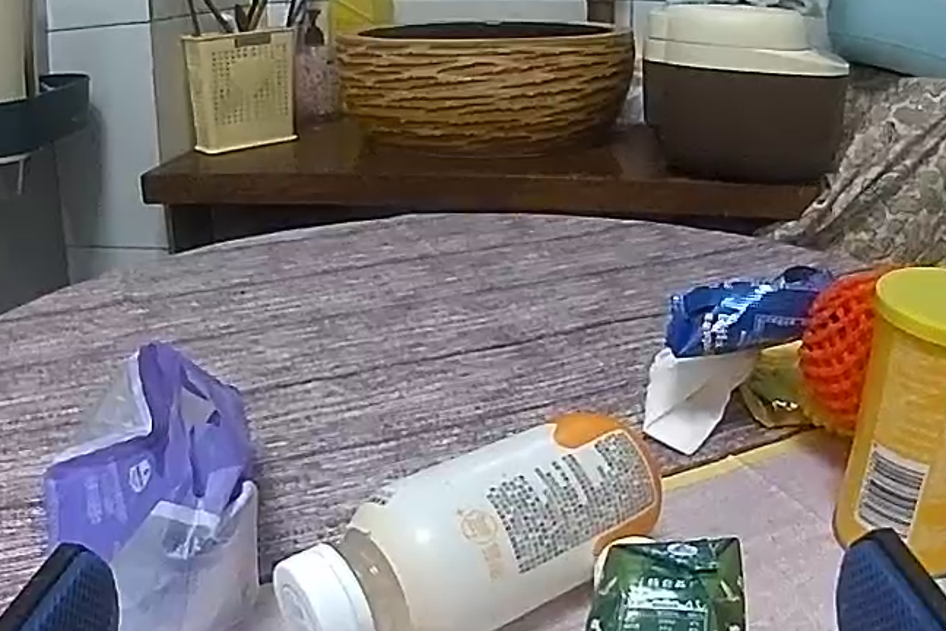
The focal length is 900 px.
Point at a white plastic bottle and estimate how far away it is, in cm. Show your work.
Pixel: (475, 545)
Endpoints: (431, 466), (506, 624)
Span in pixels = sqrt((506 - 431)^2 + (624 - 466)^2) = 175 px
Physical span: about 5.8 cm
Distance = focal length * physical span / span in pixels = 900 * 5.8 / 175 = 29.8 cm
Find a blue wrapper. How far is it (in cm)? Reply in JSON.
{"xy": [739, 316], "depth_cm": 39.4}
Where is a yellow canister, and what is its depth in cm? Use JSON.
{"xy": [936, 418], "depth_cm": 29.7}
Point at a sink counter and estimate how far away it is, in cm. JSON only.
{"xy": [475, 173], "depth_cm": 97.9}
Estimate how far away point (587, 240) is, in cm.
71.8
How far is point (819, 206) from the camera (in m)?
0.91
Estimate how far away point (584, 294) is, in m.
0.61
